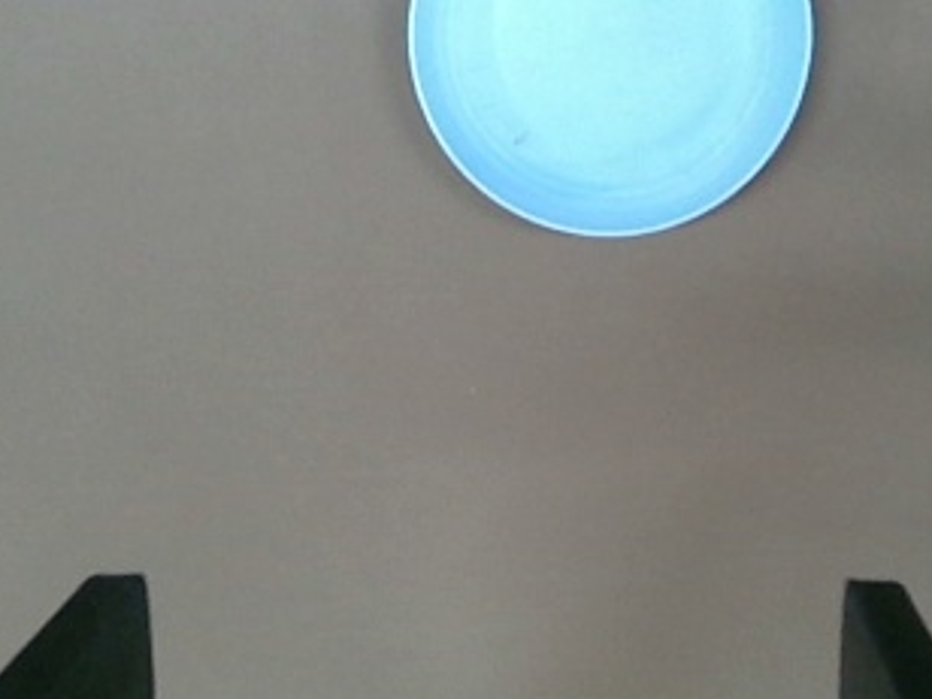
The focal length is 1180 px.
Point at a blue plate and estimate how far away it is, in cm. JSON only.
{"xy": [612, 34], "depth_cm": 59.9}
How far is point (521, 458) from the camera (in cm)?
65.1
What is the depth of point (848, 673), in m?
0.150
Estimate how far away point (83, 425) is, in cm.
65.9
